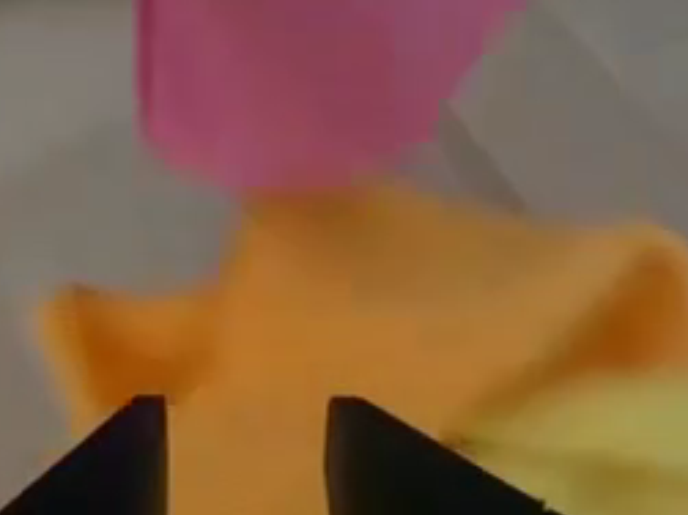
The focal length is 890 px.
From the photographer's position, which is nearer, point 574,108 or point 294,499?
point 294,499

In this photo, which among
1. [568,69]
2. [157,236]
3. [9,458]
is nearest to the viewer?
[9,458]

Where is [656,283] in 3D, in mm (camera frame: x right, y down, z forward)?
(60, 5, 187)

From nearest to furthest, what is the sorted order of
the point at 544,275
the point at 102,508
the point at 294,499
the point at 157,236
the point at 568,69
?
the point at 102,508
the point at 294,499
the point at 544,275
the point at 157,236
the point at 568,69

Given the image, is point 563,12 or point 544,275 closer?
point 544,275

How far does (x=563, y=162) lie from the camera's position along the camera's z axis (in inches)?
10.23

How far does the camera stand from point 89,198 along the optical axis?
255 mm

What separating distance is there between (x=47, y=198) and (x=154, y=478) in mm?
184

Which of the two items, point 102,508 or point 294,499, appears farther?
point 294,499

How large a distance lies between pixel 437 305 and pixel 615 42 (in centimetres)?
14.4

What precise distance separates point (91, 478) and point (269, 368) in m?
0.103

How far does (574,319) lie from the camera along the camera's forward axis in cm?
17.4

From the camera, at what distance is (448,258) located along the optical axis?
195mm

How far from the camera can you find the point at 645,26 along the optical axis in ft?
0.947

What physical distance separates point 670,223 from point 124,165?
15.0 cm

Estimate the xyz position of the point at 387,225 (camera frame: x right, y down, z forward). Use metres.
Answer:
(0.009, -0.007, 0.208)

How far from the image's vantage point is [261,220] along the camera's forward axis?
207mm

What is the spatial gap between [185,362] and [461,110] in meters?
0.123

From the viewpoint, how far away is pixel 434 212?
218mm

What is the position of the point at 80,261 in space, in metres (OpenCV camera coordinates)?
(-0.074, 0.001, 0.242)

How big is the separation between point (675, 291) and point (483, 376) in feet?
0.160

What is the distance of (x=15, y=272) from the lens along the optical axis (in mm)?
240

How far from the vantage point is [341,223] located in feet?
0.674
